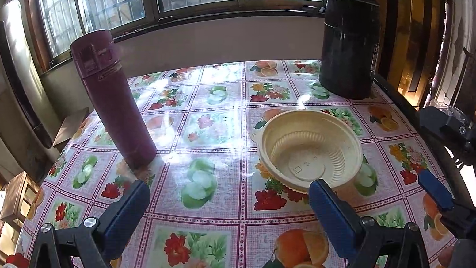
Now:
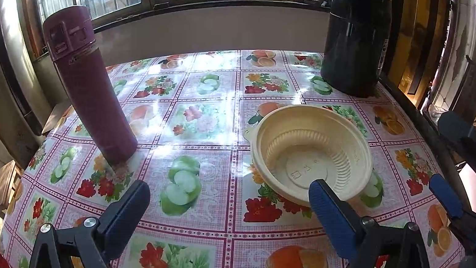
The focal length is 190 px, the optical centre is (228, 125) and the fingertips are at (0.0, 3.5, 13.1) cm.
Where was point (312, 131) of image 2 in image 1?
[310, 132]
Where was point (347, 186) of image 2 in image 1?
[342, 177]
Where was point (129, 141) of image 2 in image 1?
[149, 148]
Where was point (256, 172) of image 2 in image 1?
[263, 168]
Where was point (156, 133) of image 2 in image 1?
[173, 140]
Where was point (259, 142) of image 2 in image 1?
[264, 144]
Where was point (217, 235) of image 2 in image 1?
[232, 222]
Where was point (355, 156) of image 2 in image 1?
[349, 151]
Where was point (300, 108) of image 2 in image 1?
[299, 113]
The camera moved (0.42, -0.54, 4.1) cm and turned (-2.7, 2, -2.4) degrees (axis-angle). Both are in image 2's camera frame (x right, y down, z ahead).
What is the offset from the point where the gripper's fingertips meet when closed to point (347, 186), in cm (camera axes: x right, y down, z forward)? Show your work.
Match in image 1: (342, 177)
Lens distortion: too large to triangulate
Depth by eye ≈ 17.1 cm
Right of the camera ≈ 13.1 cm
Down from the camera ≈ 6.7 cm
Offset = (right, down, depth) − fingertips = (13.1, 6.7, 17.1) − (0.0, 3.5, 13.1) = (13.1, 3.2, 4.0) cm
Between the fingers? no
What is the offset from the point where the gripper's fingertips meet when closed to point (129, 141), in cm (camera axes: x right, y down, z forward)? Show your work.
Match in image 1: (149, 148)
Lens distortion: too large to triangulate
Depth by eye ≈ 24.9 cm
Right of the camera ≈ -14.5 cm
Down from the camera ≈ 2.3 cm
Offset = (right, down, depth) − fingertips = (-14.5, 2.3, 24.9) − (0.0, 3.5, 13.1) = (-14.5, -1.2, 11.8) cm
Between the fingers? no
